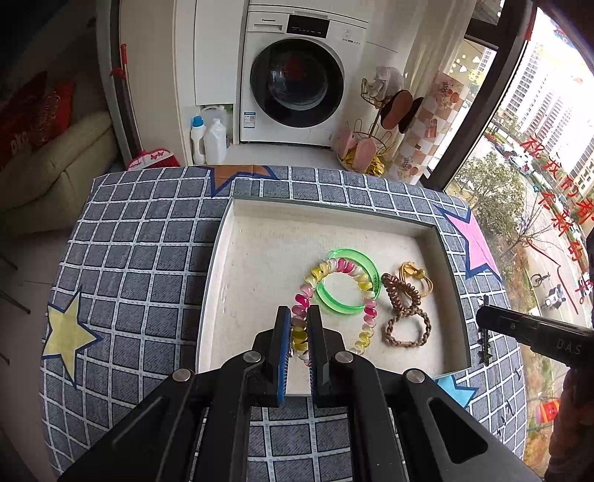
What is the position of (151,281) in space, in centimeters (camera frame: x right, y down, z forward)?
(-17.1, 3.2, 22.4)

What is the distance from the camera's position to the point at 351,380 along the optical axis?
0.210 feet

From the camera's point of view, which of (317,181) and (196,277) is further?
(317,181)

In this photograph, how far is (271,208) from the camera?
0.280 meters

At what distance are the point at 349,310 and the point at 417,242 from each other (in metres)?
0.170

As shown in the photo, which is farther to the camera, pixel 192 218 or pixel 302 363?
pixel 192 218

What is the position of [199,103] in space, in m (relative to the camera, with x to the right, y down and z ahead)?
(-0.570, -0.862, 1.014)

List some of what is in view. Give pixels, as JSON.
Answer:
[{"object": "multicoloured coil hair tie", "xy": [336, 269]}]

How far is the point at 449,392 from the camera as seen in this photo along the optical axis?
200mm

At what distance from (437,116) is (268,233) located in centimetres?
91.7

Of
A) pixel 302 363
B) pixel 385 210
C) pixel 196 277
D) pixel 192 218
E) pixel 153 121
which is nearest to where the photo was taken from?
pixel 302 363

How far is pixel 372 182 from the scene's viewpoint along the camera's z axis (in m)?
0.369

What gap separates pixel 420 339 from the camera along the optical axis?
22.7 cm

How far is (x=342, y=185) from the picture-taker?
35.4 centimetres

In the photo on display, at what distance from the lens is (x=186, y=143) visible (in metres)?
0.966

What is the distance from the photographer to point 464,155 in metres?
0.860

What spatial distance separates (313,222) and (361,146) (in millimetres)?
1042

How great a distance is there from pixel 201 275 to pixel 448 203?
0.464 m
